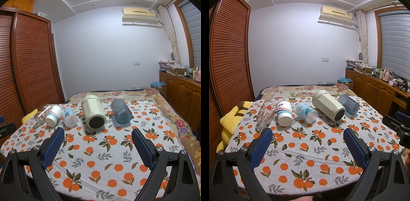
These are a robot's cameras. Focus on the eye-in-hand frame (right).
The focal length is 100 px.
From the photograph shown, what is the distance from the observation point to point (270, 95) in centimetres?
115.1

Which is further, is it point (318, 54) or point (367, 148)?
point (318, 54)

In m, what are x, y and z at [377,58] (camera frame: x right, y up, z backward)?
(1.508, 0.942, -1.559)

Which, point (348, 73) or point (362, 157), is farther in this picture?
point (348, 73)

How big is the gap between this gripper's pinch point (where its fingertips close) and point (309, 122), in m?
0.215

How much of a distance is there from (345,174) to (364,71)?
1.951 m

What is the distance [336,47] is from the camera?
2050 mm

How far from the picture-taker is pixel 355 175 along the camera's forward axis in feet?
0.527

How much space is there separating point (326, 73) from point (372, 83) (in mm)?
1188

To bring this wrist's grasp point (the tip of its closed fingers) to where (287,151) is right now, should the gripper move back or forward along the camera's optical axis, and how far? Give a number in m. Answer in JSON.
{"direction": "forward", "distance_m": 0.103}

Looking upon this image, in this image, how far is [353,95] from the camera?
3.994 feet

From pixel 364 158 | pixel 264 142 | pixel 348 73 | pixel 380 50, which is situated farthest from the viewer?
pixel 348 73

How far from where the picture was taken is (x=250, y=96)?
1126 millimetres

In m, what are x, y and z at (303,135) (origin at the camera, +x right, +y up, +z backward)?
(-0.018, -0.114, -0.294)

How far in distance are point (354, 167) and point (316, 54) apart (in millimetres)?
2265

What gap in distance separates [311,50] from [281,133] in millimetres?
2135

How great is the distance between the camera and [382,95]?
121.9 centimetres

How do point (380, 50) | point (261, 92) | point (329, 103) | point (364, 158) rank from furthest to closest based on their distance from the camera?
1. point (380, 50)
2. point (261, 92)
3. point (329, 103)
4. point (364, 158)

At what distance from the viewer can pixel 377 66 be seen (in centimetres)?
162.9

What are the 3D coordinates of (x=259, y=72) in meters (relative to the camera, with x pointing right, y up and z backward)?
(-1.193, 0.675, -2.000)

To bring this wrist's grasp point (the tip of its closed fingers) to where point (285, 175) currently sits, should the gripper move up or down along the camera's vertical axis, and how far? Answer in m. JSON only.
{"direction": "down", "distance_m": 0.139}

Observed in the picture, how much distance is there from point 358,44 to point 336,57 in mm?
854

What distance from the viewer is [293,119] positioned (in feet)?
1.215

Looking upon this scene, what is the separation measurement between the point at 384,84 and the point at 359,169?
152.2 cm

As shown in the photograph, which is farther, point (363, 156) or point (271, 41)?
point (271, 41)

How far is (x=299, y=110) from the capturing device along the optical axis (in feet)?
1.150

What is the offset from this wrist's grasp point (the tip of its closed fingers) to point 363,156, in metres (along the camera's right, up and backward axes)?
(0.048, -0.009, 0.069)
